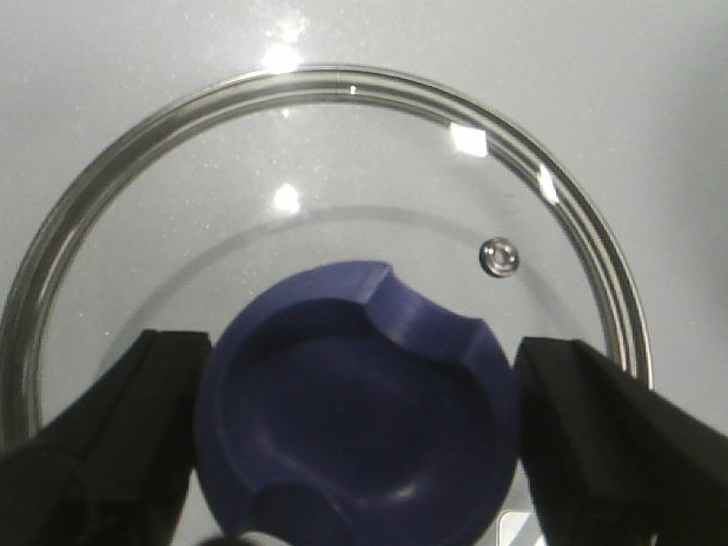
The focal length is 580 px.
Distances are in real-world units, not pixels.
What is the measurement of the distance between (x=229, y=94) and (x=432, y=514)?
0.124 metres

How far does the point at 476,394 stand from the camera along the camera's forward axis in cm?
8.9

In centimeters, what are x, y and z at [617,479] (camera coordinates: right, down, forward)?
(3.4, 2.8, 8.1)

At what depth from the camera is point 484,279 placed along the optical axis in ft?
0.624

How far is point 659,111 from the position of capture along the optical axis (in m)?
0.203

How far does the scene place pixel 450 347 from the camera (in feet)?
0.295

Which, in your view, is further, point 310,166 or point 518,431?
point 310,166

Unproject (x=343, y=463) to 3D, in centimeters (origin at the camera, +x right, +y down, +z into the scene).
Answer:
(-0.3, 3.0, 9.3)

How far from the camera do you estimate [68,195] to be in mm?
155

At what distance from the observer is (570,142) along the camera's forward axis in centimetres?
19.9

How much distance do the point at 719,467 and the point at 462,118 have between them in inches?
4.85

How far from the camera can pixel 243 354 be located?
0.295ft

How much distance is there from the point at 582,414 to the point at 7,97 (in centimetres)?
19.5

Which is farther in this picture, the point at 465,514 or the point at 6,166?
the point at 6,166

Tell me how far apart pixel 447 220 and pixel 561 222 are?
0.037 metres

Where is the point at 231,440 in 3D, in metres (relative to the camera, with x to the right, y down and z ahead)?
(-0.020, 0.025, 0.089)

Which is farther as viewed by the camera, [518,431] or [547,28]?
[547,28]

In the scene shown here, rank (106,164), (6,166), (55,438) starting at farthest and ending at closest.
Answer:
(6,166) → (106,164) → (55,438)

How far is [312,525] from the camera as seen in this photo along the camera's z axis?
87 millimetres

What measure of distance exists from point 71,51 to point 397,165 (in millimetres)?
115

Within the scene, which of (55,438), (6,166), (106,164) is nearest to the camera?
(55,438)

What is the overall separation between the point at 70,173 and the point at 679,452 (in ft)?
0.597

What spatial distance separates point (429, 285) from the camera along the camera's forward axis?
0.189 m
